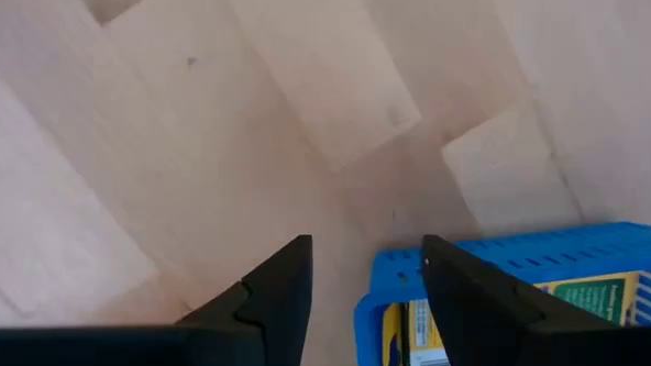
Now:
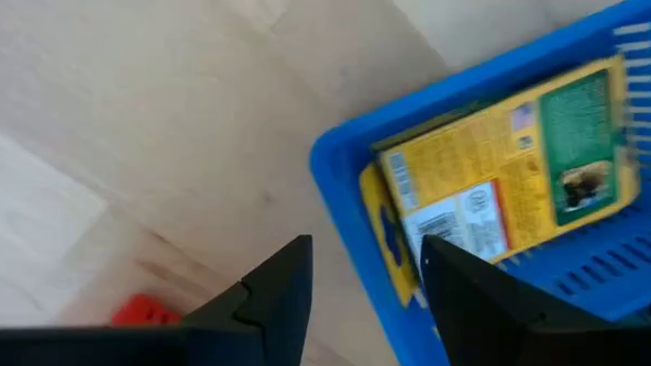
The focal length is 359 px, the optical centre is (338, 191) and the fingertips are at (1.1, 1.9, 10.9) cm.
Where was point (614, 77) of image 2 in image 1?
[627, 285]
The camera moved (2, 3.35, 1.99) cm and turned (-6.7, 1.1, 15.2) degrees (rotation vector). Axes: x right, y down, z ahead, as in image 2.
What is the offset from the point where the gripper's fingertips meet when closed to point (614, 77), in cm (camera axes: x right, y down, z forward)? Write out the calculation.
In image 1: (627, 285)
Lens distortion: small
Without the rotation = (627, 285) rotated by (6.7, -1.1, -15.2) degrees = (621, 165)
Disparity in y = 165 - 77 = 88 px
Pixels from centre = 165 - 191 = -26 px
Depth = (focal length * move down - pixels from centre * move ahead) / disparity = (359 * 3.35 - (-26) * 1.99) / 88 = (1202.65 - (-51.74)) / 88 = 1254.39 / 88 = 14.3 cm
Right of the camera = (x - centre x) * depth / focal length = (614 - 338) * 14.3 / 359 = 11.0 cm
Down from the camera = (y - centre y) * depth / focal length = (77 - 191) * 14.3 / 359 = -4.5 cm
Offset = (right, down, depth) - fingertips = (11.0, -4.5, 14.3) - (1.1, 1.9, 10.9) = (9.9, -6.4, 3.4) cm
Is that point where the fingertips would close? no
